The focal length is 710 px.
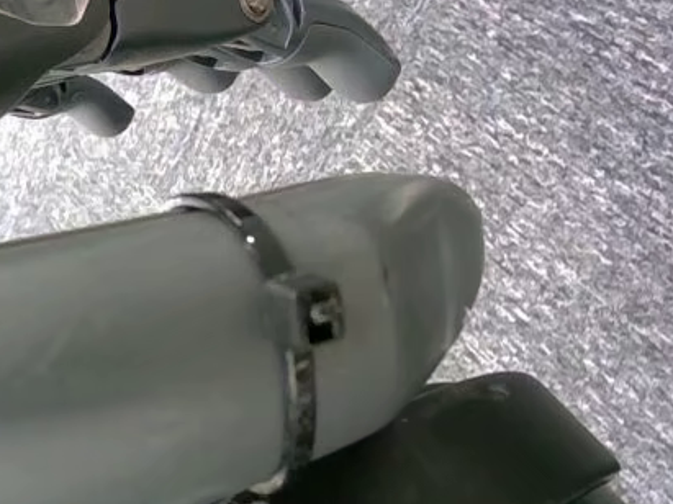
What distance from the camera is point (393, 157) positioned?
0.456 meters

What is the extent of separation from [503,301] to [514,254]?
28 millimetres

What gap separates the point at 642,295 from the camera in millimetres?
379

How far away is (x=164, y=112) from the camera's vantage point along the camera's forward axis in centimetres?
57.9

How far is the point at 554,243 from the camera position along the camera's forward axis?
402mm

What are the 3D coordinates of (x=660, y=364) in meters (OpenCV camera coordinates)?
(0.154, 0.055, 0.377)

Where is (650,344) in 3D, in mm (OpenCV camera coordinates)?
(150, 46, 379)

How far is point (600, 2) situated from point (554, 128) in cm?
6.4

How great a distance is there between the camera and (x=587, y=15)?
1.261 feet

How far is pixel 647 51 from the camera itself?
371 mm

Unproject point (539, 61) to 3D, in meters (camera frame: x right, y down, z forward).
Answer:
(0.103, -0.100, 0.400)

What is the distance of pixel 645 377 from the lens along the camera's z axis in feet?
1.252

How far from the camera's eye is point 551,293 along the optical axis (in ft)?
1.329

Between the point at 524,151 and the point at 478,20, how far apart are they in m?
0.078

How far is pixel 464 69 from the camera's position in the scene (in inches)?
16.69
